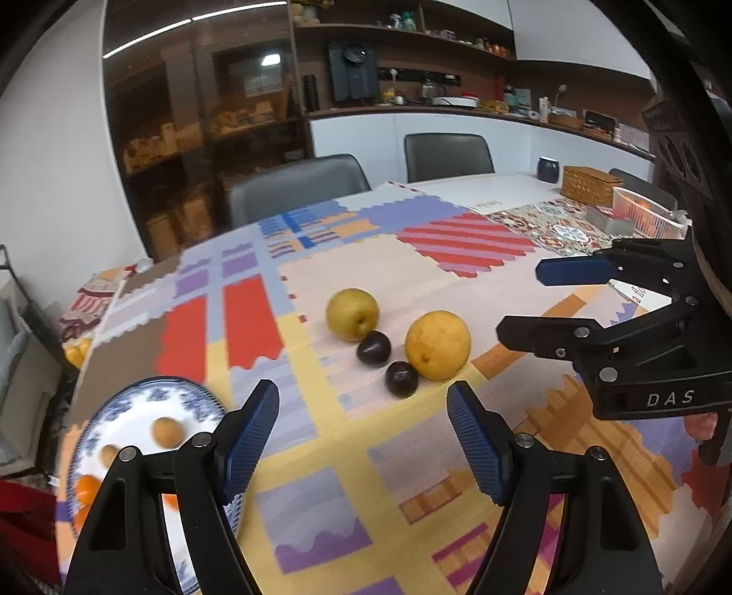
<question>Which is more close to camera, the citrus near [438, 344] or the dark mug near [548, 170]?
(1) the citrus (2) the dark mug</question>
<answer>(1) the citrus</answer>
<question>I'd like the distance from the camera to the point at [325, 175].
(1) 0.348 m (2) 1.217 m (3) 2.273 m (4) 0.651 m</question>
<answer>(4) 0.651 m</answer>
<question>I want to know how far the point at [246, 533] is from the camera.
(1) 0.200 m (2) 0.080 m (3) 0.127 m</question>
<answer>(3) 0.127 m</answer>
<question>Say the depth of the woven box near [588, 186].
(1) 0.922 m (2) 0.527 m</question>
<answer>(2) 0.527 m</answer>
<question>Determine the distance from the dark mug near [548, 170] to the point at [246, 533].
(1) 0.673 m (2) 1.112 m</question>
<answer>(2) 1.112 m</answer>
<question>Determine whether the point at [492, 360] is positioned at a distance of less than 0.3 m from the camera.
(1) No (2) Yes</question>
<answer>(2) Yes</answer>
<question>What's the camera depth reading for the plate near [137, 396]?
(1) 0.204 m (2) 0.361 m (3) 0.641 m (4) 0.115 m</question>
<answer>(1) 0.204 m</answer>
